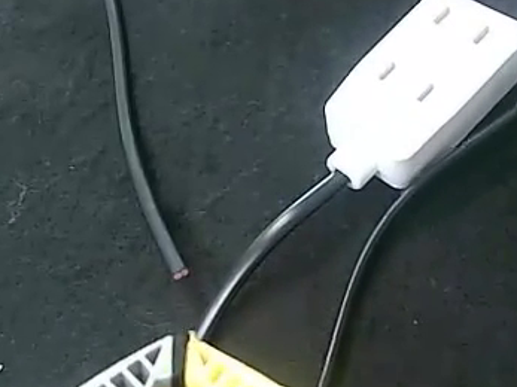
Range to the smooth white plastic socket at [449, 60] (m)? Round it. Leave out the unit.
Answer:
0.16
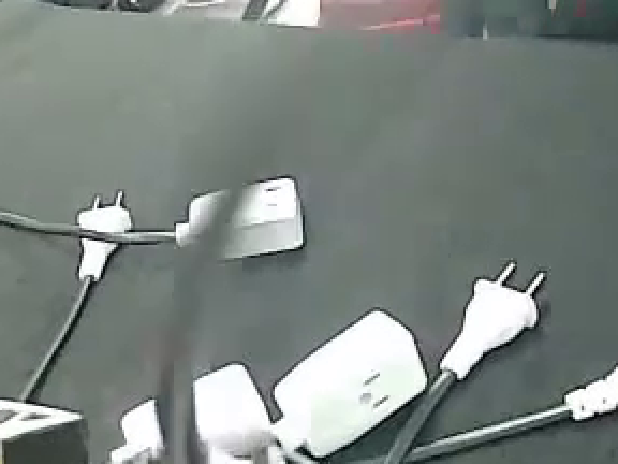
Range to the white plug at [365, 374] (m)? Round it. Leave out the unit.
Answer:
0.32
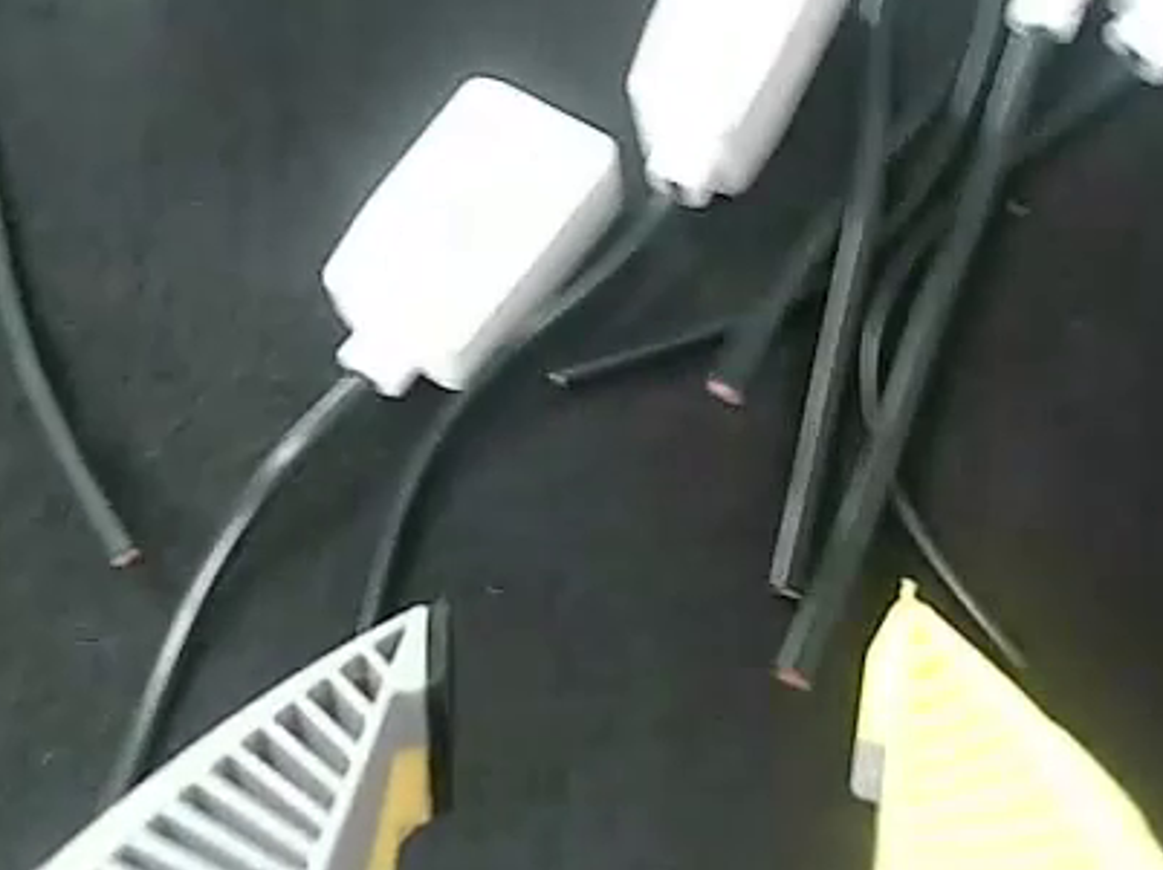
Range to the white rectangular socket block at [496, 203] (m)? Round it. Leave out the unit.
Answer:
0.20
